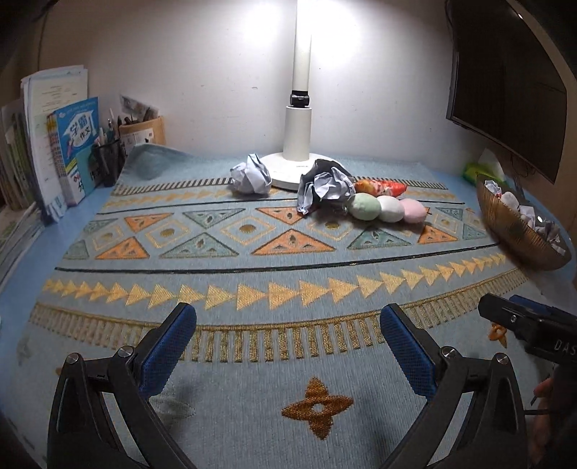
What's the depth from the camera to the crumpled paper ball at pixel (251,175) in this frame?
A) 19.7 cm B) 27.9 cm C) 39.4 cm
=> B) 27.9 cm
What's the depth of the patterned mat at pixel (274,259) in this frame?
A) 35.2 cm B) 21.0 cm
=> B) 21.0 cm
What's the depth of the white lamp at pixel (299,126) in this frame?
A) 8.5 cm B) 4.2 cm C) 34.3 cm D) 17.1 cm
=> C) 34.3 cm
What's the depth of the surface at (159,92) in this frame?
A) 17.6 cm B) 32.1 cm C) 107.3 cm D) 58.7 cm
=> B) 32.1 cm
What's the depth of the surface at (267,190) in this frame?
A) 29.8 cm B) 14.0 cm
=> A) 29.8 cm
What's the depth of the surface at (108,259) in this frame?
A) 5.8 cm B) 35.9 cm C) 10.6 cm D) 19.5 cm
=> D) 19.5 cm
